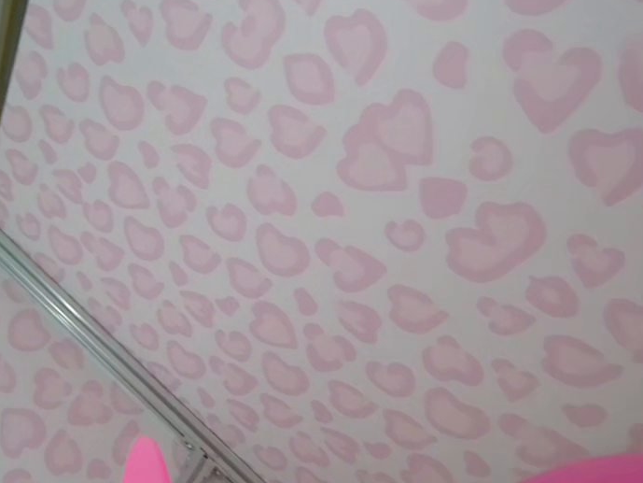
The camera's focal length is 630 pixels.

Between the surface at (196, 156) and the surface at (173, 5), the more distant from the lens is the surface at (196, 156).
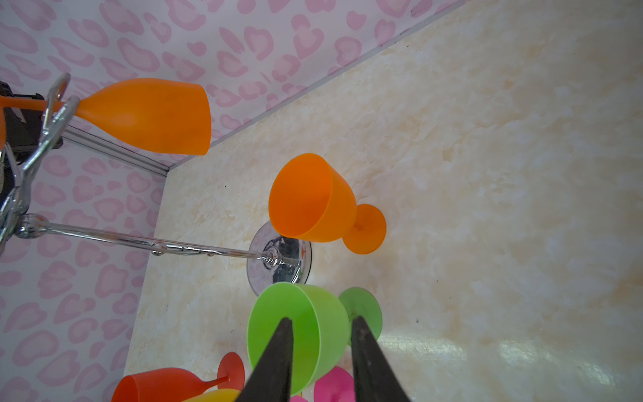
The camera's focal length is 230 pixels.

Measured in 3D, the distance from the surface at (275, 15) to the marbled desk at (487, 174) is 0.435 m.
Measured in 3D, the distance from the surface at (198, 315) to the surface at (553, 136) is 0.682 m.
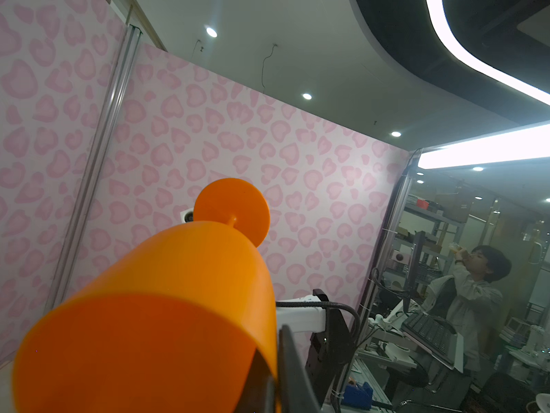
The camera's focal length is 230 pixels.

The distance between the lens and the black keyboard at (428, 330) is 0.768 m.
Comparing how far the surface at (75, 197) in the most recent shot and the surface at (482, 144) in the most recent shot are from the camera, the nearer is the surface at (482, 144) in the most recent shot.
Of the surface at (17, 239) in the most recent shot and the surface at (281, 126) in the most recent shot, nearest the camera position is the surface at (17, 239) in the most recent shot.
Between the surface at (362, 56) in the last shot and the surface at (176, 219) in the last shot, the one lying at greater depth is the surface at (362, 56) in the last shot.
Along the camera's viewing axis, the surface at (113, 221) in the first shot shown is 0.864 m out.
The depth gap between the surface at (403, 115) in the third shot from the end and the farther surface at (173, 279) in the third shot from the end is 0.259 m.
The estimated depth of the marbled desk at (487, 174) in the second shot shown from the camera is 0.288 m.
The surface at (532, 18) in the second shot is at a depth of 0.311 m.
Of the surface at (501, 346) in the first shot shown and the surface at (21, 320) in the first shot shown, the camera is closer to the surface at (501, 346) in the first shot shown.
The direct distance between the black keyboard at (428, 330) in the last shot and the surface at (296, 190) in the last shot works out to 0.622 m.
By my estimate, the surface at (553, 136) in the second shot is 0.264 m from the camera.
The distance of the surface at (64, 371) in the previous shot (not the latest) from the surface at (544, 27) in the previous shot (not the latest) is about 1.189 m.
